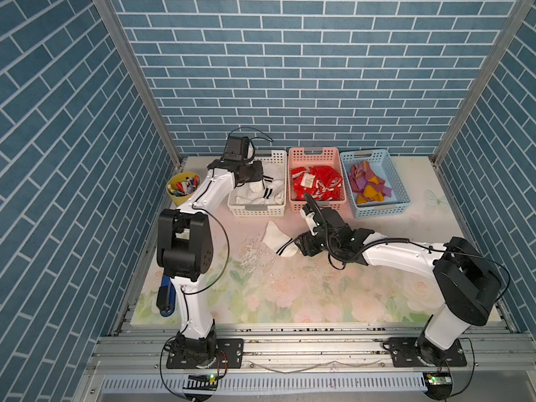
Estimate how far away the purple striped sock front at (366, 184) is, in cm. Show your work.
Real size ≈ 17.8 cm
Edges: (353, 165), (378, 203)
Apparent size = √((378 - 353)² + (203 - 165)²) = 45 px
Focal length ≈ 270 px
Distance from the camera = focal length × real size / apparent size = 270 × 17.8 / 45 = 106.8 cm
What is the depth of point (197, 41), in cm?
87.4
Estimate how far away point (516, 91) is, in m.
0.825
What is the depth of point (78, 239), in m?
0.703
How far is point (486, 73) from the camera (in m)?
0.945
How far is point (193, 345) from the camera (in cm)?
64.3
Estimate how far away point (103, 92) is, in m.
0.796
